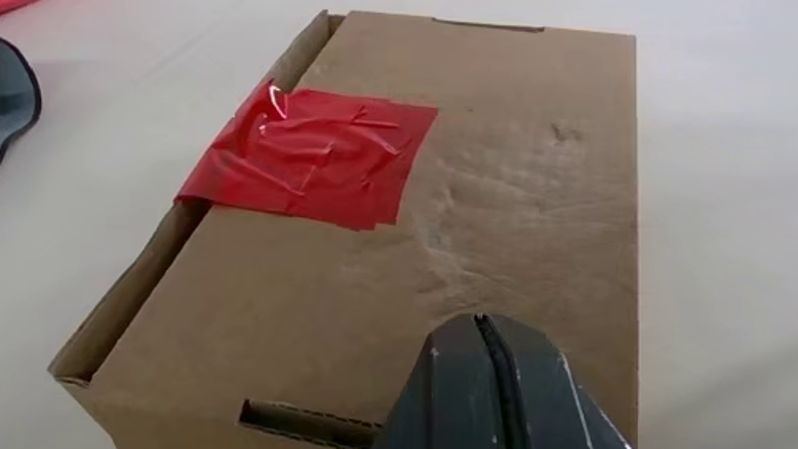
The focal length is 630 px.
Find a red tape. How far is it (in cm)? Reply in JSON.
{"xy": [308, 153], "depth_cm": 13.2}
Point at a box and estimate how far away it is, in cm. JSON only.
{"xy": [241, 365], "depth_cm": 9.5}
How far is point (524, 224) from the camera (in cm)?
12.0
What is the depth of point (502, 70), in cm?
15.7
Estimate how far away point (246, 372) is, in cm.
9.4
